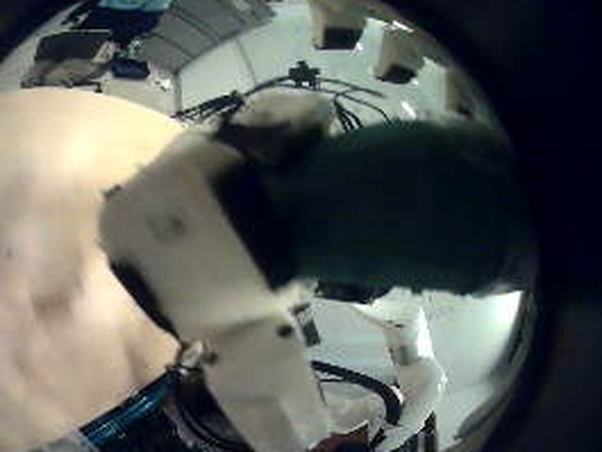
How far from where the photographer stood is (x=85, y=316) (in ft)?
0.314

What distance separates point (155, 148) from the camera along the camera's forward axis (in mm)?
355

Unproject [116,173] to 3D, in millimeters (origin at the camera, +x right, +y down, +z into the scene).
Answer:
(-376, -153, 229)

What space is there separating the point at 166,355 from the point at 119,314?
17.5 centimetres

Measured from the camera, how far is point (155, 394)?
18.5 centimetres

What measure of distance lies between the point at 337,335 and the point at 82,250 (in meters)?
1.340

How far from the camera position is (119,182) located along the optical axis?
0.763ft

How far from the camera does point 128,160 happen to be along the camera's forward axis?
10.35 inches

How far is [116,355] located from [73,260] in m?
0.217

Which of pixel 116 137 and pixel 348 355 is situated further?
pixel 348 355

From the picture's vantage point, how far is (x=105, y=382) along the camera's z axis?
0.072 meters

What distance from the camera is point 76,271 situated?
0.106 m

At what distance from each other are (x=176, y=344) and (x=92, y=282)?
274mm

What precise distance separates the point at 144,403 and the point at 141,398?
0.019m

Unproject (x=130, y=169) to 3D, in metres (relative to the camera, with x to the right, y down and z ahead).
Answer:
(-0.373, -0.170, 0.268)

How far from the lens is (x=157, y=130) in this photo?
37.2 cm

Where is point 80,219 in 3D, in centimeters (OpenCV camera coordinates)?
(-37.3, -4.7, 13.5)

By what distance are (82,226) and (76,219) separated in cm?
2.0

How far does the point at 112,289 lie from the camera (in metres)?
0.168
